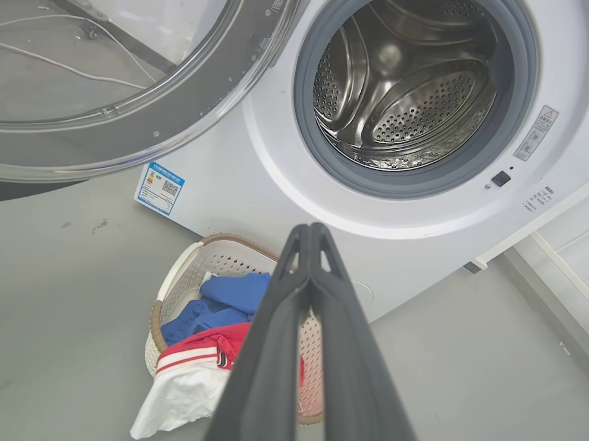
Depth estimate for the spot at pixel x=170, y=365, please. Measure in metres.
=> around 0.35 metres
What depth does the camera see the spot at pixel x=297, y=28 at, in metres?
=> around 0.39 metres
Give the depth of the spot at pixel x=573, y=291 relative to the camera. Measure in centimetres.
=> around 150 centimetres
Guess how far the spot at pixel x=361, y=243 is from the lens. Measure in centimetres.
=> around 58 centimetres
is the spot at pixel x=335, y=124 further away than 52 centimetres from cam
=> yes
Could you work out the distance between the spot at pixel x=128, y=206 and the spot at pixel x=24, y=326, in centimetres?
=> around 28 centimetres
